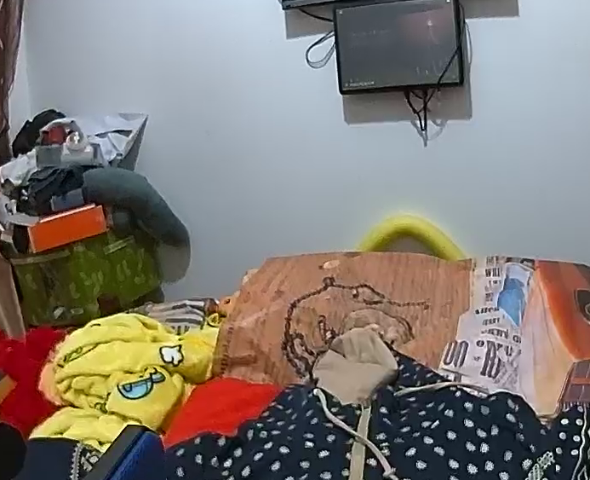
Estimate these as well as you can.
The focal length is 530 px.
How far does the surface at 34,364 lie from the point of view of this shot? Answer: Looks like 81.8 cm.
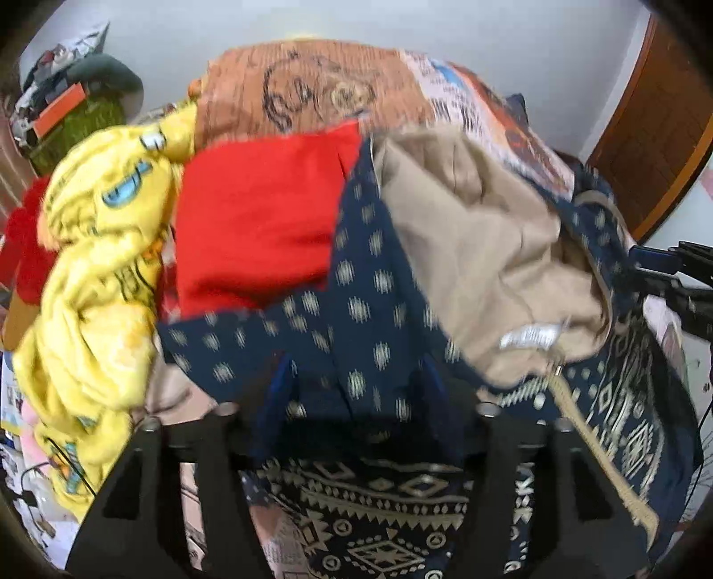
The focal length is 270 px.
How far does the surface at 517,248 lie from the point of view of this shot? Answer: Looks like 16.2 cm.
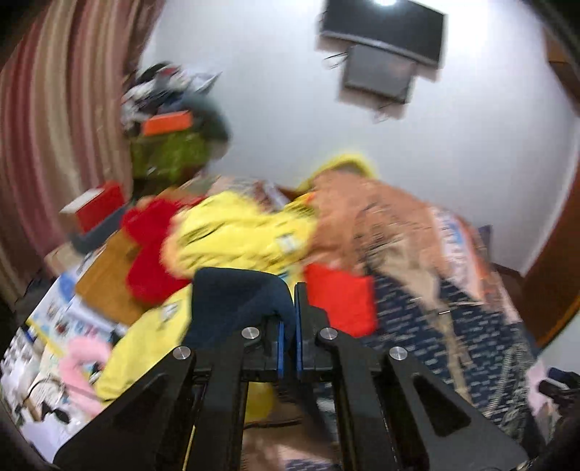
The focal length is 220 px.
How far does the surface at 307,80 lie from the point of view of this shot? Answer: Looks like 112.6 cm.
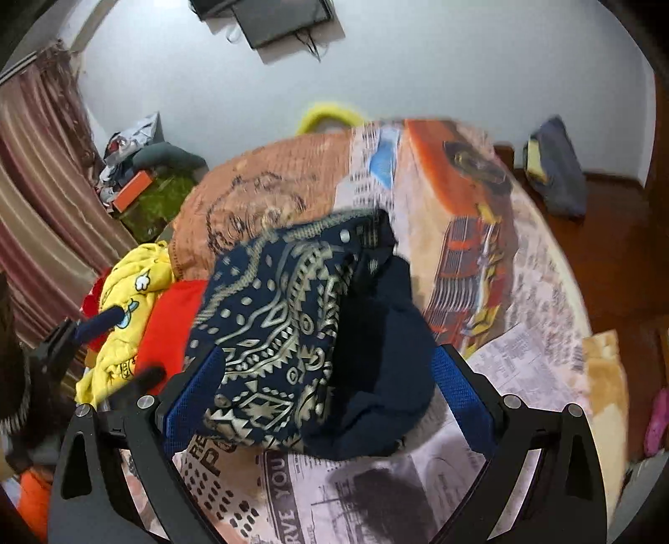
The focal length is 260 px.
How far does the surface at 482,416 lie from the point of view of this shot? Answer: Looks like 6.3 cm.
